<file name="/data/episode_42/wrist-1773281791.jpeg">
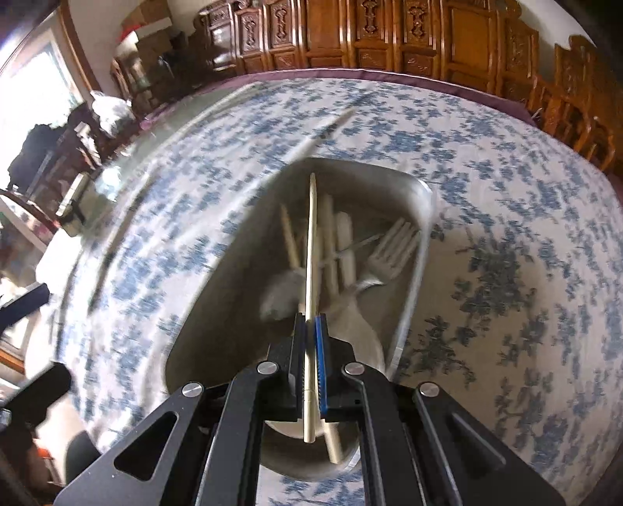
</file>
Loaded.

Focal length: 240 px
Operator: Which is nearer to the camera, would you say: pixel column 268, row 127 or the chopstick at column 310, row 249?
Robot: chopstick at column 310, row 249
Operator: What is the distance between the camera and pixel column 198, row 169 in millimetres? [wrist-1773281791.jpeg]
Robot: 317
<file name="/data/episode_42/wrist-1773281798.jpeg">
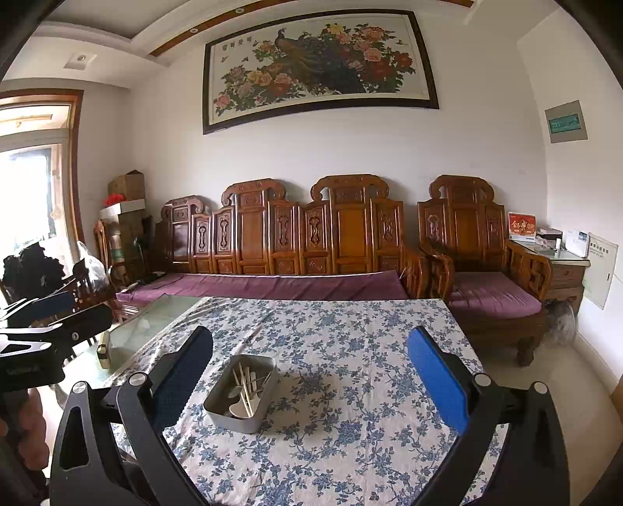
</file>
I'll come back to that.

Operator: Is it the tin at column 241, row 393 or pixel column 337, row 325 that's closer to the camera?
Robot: tin at column 241, row 393
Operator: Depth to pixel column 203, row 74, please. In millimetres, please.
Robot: 1459
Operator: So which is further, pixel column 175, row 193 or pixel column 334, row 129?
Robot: pixel column 175, row 193
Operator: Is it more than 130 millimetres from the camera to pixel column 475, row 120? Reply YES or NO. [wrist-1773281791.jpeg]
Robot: YES.
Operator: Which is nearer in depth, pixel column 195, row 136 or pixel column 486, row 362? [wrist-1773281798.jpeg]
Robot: pixel column 486, row 362
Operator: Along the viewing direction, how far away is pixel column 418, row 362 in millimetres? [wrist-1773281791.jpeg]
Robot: 145
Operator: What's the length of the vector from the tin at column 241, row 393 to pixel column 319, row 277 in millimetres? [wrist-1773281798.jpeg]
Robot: 1096
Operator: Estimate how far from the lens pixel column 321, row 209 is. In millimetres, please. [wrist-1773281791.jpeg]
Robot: 211
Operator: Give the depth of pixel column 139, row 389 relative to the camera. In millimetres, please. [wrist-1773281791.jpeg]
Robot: 158
